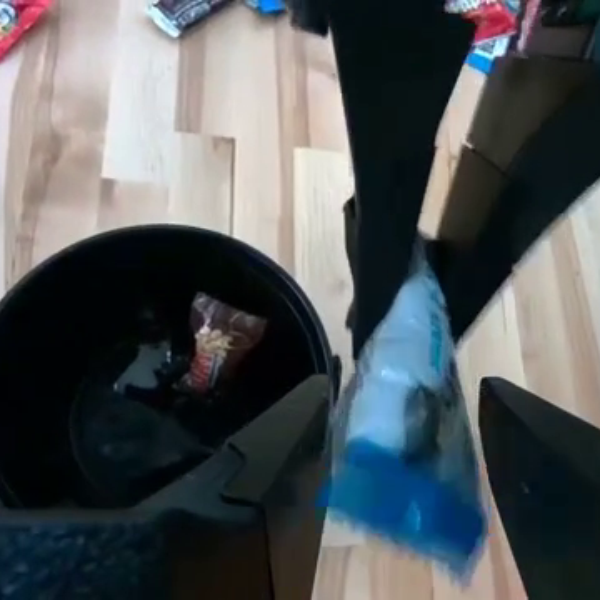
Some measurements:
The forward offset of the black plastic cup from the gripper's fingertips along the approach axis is 0.160m.
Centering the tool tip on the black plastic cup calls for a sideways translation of 0.123m left.
